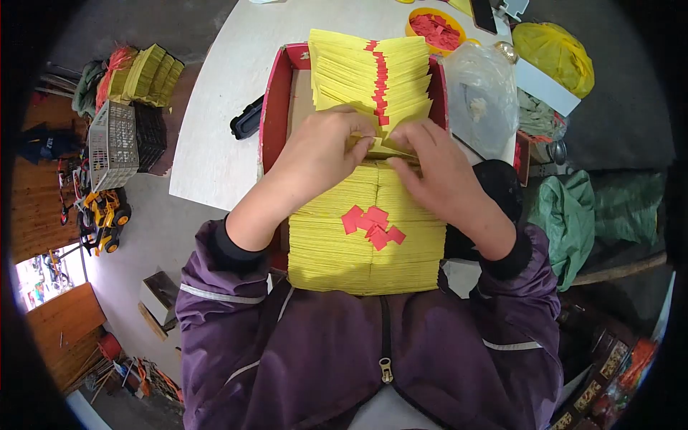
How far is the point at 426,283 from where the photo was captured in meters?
0.29

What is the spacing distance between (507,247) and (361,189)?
0.676 feet

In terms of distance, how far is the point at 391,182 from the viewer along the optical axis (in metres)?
0.28

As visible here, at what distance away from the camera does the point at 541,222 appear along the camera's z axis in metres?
0.56

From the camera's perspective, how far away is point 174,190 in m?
0.40

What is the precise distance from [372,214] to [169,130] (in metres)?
1.67

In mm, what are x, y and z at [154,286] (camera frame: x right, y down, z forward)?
(-1368, 513, 1041)

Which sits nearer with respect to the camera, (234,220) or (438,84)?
(234,220)

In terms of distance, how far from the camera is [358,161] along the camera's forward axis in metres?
0.23

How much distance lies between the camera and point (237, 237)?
8.11 inches

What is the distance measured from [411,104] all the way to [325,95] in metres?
0.12

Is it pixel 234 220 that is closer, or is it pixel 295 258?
pixel 234 220

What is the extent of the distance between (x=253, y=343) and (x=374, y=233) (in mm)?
204

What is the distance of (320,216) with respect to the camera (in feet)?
0.93

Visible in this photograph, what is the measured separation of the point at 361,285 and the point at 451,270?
1156mm

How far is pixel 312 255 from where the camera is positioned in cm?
28.7

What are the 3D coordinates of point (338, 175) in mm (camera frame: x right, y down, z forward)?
(-9, -36, 208)

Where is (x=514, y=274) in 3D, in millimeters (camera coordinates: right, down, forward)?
(229, 84, 229)

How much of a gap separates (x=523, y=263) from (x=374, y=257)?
21.2cm

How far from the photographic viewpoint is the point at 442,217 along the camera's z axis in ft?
0.78
